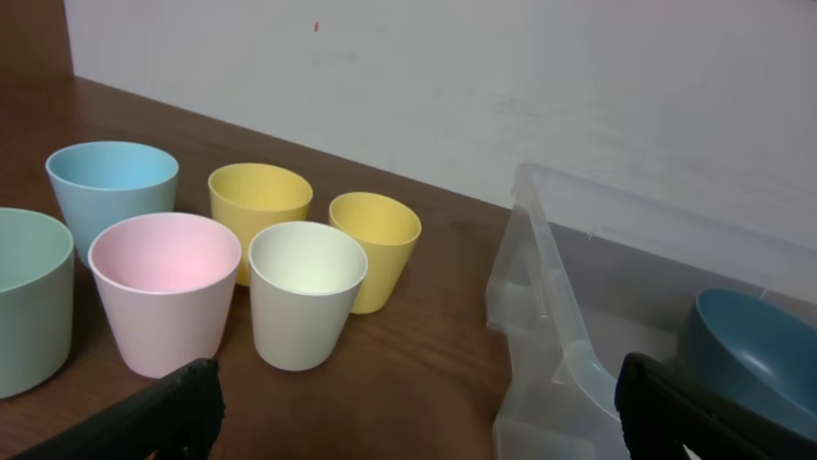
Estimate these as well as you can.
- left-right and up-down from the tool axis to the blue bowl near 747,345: right by 12 inches, then down by 7 inches
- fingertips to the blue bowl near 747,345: 16 inches
